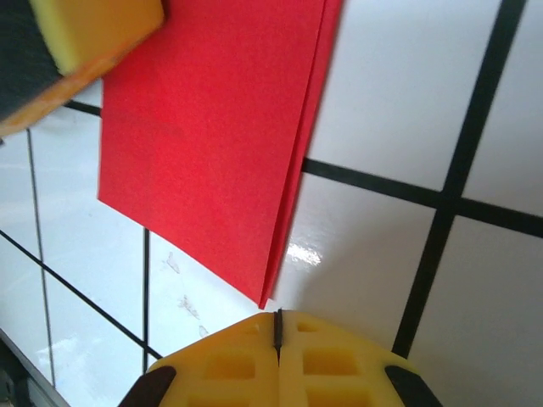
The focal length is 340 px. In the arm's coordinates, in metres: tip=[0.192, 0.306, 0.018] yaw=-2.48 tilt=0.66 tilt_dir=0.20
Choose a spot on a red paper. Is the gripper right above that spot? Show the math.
Red paper: pixel (209, 109)
Where the gripper would land: (295, 317)
Gap right in the picture ≈ -0.028 m
Gap up in the picture ≈ 0.062 m
Picture right, in the arm's axes = (cos(yaw), sin(yaw)) = (cos(-2.48), sin(-2.48)) = (-0.789, -0.614)
Picture up, in the arm's axes = (-sin(yaw), cos(yaw)) = (0.614, -0.789)
Move = gap right × picture right + gap up × picture up = -0.028 × (-0.789, -0.614) + 0.062 × (0.614, -0.789) = (0.060, -0.032) m
Target = tip + move = (0.192, 0.306) + (0.060, -0.032) = (0.252, 0.274) m
Length of the move = √(0.060² + (-0.032)²) = 0.068 m
Lined up (within 0.02 m)? 0.068 ≥ 0.02, so no
